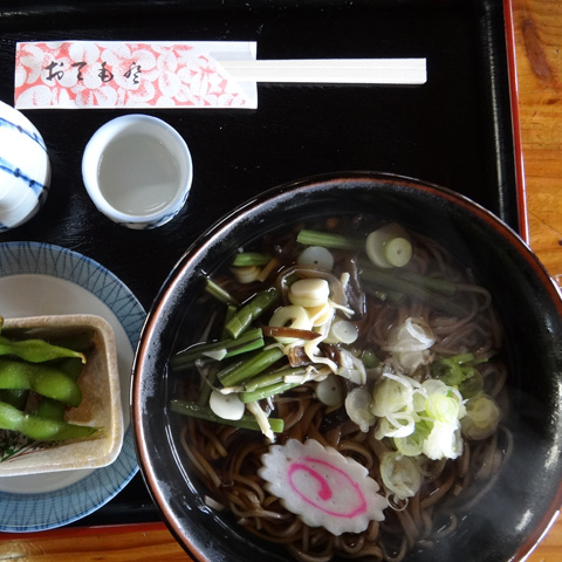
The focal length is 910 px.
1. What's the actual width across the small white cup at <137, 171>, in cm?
about 5.6 centimetres
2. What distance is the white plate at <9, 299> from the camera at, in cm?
about 47.0 centimetres
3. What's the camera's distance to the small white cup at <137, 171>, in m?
about 0.471 metres
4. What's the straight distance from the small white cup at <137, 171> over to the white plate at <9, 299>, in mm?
about 94 millimetres
